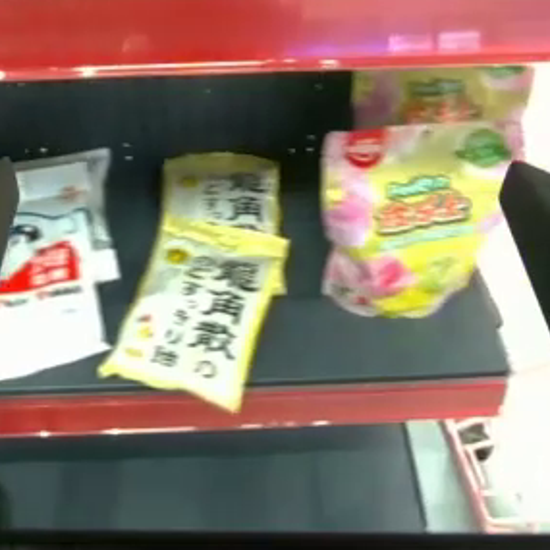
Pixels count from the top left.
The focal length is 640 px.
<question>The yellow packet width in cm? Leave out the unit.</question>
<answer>12.3</answer>
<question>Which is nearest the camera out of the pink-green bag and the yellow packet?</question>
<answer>pink-green bag</answer>
